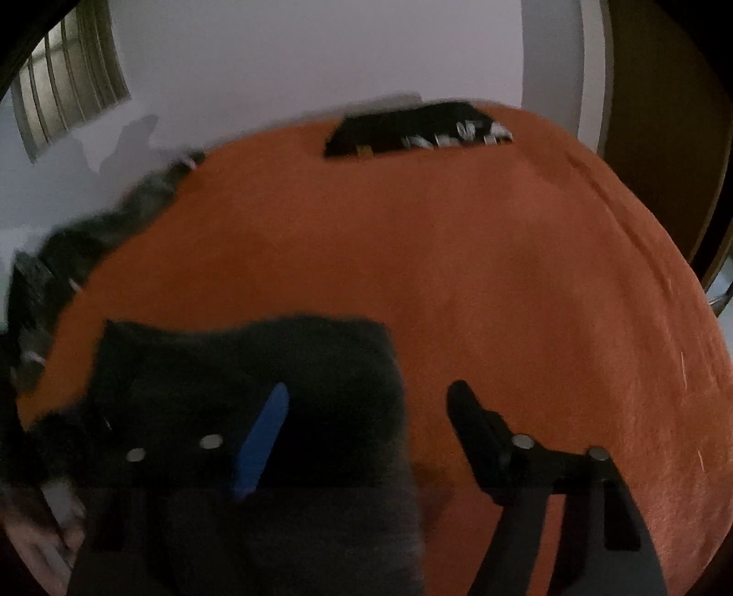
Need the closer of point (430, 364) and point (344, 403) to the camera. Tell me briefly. The nearer to the camera, of point (430, 364) and point (344, 403), is point (344, 403).
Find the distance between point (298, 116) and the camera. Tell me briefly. Seen from the camera, point (298, 116) lies at a depth of 817 millimeters.
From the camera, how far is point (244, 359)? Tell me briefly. In this image, the depth of point (244, 359) is roughly 164 millimeters.
